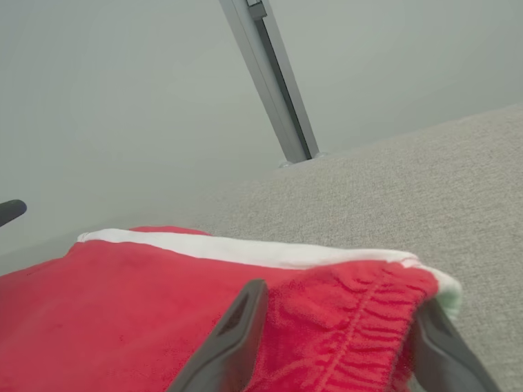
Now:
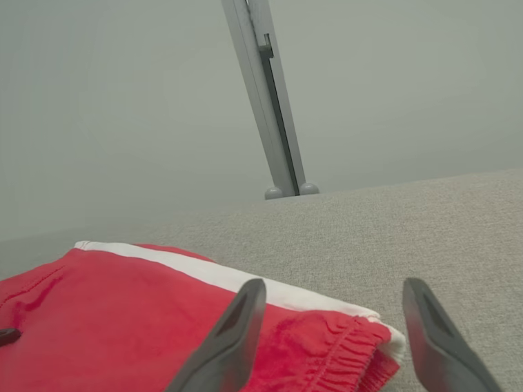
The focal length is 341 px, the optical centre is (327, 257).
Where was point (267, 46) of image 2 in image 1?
[258, 4]
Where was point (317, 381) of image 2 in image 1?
[335, 366]
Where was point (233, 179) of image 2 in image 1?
[243, 158]
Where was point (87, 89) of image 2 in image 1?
[81, 83]
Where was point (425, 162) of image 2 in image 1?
[447, 110]
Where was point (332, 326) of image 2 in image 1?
[351, 283]
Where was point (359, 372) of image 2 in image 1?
[394, 347]
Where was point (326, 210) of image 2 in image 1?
[339, 166]
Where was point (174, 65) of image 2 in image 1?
[164, 42]
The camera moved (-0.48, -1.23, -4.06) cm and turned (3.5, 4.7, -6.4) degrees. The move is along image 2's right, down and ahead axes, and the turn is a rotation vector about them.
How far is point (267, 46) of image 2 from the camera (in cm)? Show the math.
In image 1: (258, 4)
Lens distortion: too large to triangulate
Estimated depth ≈ 55.8 cm
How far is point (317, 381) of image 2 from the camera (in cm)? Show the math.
In image 1: (335, 366)
Lens distortion: small
Corrected for the turn = (335, 366) rotated by (-3.5, -4.7, 6.4) degrees = (293, 388)
Disparity in x = 293 − 317 = -24 px
Pixels from centre = 293 − 327 = -34 px
Depth = (focal length × move right − pixels from centre × move ahead) / disparity = (341 × (-0.48) − (-34) × (-4.06)) / (-24) = (-163.68 − 138.04) / (-24) = -301.72 / (-24) = 12.6 cm
